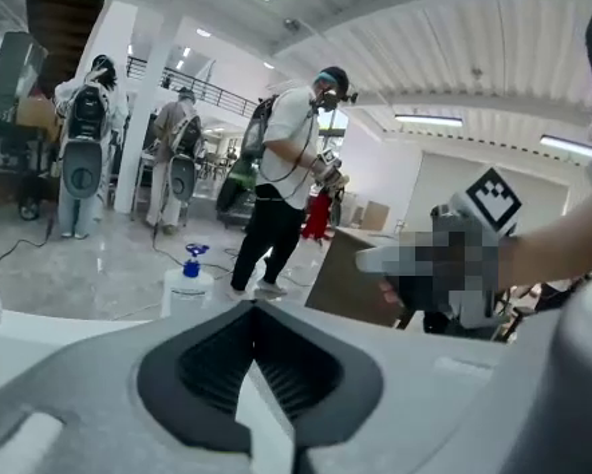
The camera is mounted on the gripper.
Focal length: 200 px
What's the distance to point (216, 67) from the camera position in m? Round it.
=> Point (216, 67) sits about 5.9 meters away.
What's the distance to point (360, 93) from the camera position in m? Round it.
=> Point (360, 93) sits about 3.2 meters away.
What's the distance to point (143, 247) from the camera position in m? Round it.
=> Point (143, 247) sits about 1.6 meters away.
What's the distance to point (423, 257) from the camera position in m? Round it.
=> Point (423, 257) sits about 0.2 meters away.
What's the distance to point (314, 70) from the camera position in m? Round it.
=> Point (314, 70) sits about 2.8 meters away.
